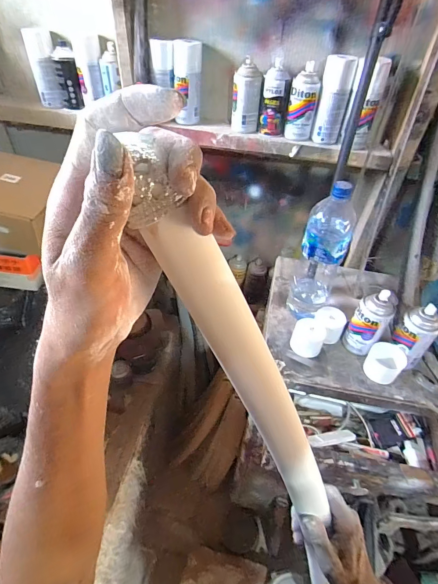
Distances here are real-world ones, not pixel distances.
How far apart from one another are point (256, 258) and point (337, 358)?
502 mm

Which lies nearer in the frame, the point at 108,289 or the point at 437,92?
the point at 108,289

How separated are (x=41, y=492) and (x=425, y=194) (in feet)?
2.70

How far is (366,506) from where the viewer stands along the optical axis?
986 mm

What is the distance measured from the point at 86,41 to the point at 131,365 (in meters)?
0.89

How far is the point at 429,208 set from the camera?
711mm

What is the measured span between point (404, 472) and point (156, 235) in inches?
27.03

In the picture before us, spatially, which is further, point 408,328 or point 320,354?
point 320,354

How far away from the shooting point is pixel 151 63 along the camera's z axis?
2.583 feet

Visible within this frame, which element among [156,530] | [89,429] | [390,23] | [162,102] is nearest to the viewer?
[162,102]

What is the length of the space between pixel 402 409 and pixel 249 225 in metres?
0.66

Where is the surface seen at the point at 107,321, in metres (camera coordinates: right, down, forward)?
(-0.056, 0.015, 0.167)

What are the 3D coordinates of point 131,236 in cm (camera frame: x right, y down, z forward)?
(-4.9, -3.1, 18.6)

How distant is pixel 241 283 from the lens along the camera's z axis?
119.4cm

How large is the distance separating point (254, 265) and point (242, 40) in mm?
617

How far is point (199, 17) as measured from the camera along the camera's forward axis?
751mm

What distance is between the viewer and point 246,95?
2.588ft

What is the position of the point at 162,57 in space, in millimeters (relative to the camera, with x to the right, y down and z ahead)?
(-131, -545, 779)

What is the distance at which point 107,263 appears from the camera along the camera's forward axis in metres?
0.15

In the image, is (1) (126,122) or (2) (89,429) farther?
(2) (89,429)

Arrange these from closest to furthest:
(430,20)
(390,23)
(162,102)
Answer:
1. (162,102)
2. (390,23)
3. (430,20)

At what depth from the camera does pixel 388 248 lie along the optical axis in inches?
38.31

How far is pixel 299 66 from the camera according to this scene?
75.7 cm
